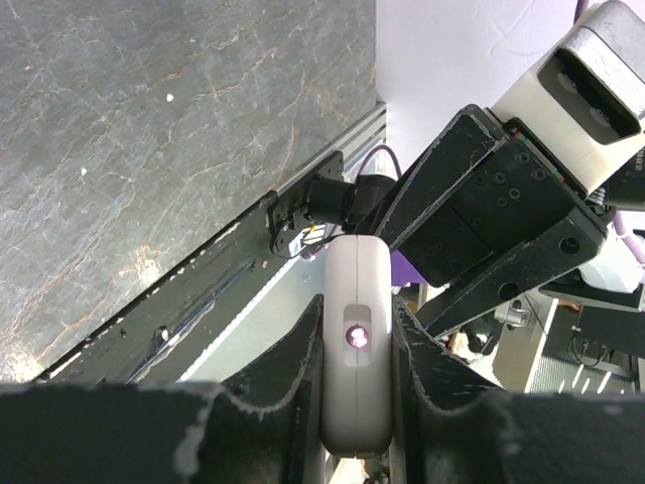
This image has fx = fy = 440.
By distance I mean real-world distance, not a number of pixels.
How much distance lies between the point at (164,189) and the point at (34,266), point to point?
Answer: roughly 12.1 cm
What's the z-distance of the point at (164,189) from the camera?
Answer: 40.1 cm or so.
Distance from the point at (439,328) to the point at (323,279)?
Answer: 56.3 cm or so.
Does the camera see the point at (34,266) at a greater distance than the point at (323,279)?
Answer: No
